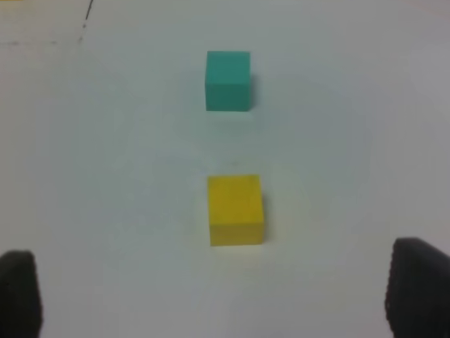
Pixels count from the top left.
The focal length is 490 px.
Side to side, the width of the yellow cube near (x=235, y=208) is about 3.9 centimetres.
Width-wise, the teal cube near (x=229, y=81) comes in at 4.1 centimetres.
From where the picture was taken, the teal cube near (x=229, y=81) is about 43.1 centimetres away.
